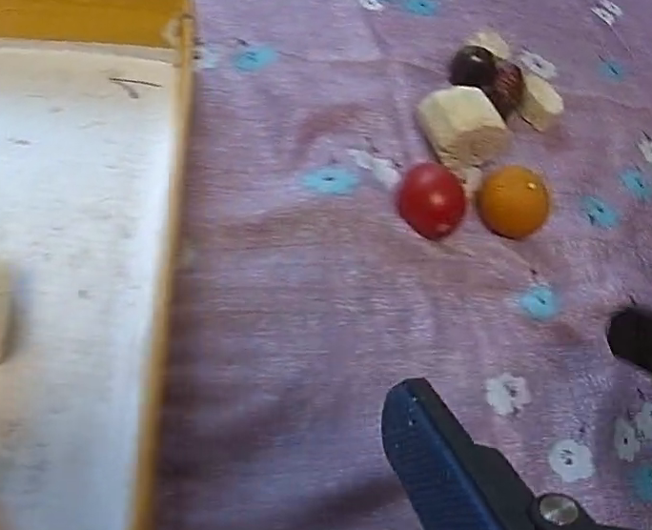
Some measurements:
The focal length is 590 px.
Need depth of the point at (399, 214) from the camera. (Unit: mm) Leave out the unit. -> 245
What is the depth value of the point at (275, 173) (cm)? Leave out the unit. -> 24.9
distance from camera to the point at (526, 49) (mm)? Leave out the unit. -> 362
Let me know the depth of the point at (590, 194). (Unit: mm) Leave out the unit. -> 299
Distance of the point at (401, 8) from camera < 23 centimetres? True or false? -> False.
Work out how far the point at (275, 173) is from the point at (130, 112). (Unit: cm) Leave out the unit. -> 7.2
